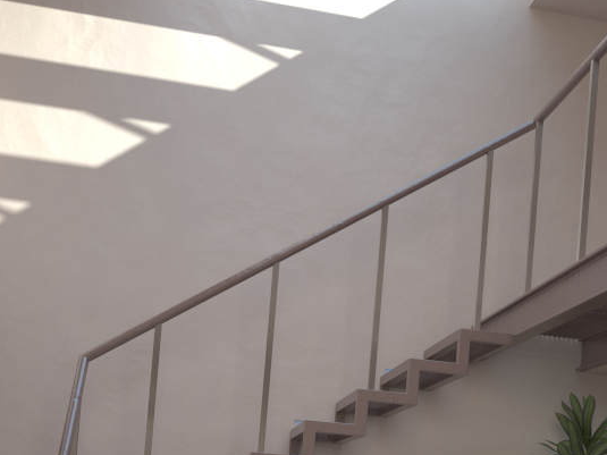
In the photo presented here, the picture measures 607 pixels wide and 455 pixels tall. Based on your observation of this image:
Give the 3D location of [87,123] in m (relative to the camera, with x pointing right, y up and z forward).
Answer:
(-1.20, 0.55, 6.34)

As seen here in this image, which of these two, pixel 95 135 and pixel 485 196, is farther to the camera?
pixel 95 135

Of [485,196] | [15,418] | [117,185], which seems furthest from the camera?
[117,185]

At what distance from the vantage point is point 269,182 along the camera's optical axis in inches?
251

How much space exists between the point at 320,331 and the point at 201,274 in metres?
0.76

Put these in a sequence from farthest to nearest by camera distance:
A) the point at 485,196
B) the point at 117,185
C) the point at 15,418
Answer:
1. the point at 117,185
2. the point at 15,418
3. the point at 485,196

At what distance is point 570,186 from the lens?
6.56m

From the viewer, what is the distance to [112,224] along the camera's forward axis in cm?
622

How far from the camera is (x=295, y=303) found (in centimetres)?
621

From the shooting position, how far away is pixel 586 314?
544 centimetres

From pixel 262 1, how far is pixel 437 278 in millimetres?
1905

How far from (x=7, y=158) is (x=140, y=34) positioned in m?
1.04

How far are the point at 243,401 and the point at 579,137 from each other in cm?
268

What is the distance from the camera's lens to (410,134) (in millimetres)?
6530

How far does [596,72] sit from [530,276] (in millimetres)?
1096

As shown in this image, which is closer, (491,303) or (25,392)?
(25,392)

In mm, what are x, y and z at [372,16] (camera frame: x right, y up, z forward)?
(436, 1234, 6682)

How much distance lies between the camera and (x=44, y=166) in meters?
6.26

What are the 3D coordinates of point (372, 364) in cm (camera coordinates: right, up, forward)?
(34, -68, 524)

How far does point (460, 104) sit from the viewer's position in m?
6.61

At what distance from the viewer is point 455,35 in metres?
6.71

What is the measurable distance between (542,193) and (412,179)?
2.73ft

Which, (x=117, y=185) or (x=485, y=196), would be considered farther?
(x=117, y=185)
